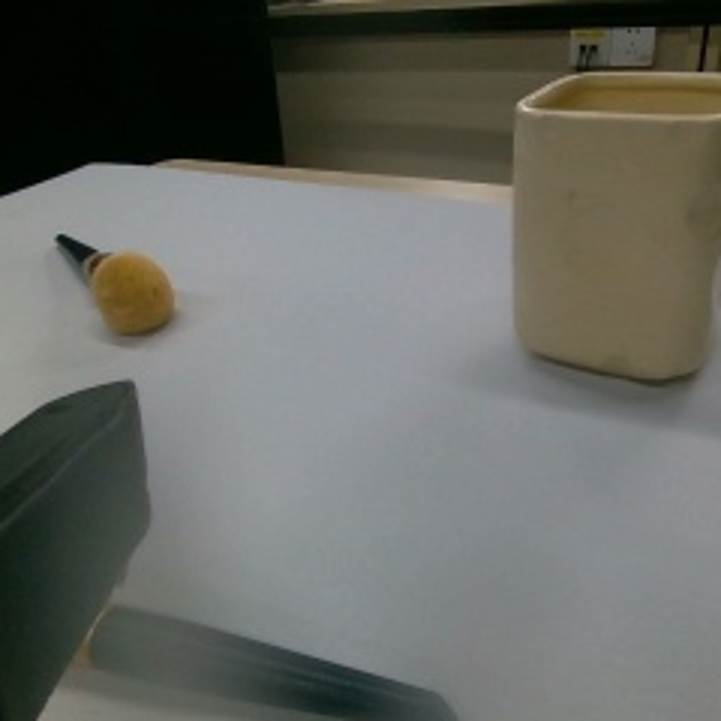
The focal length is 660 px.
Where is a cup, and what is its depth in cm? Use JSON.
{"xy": [629, 139], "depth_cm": 22.1}
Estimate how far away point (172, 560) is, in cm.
21.3
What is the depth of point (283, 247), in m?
0.436
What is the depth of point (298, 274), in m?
0.396
